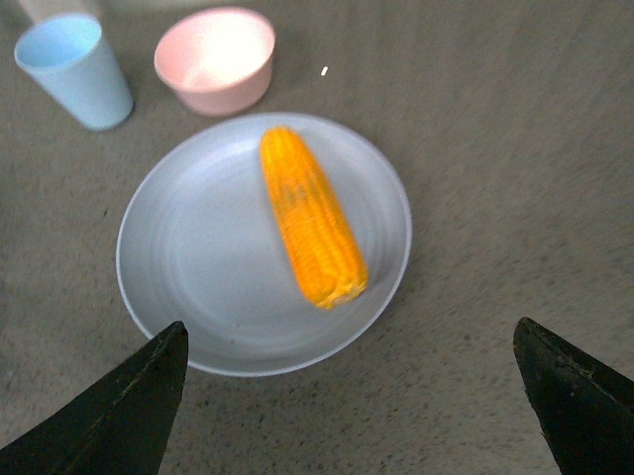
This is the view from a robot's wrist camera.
Along the approach direction, how far must the gripper still advance to reach the plate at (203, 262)? (in centimeters) 18.9 cm
The corn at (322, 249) within 7 cm of the fingers' ends? nope
gripper to the plate: go left or go right? left
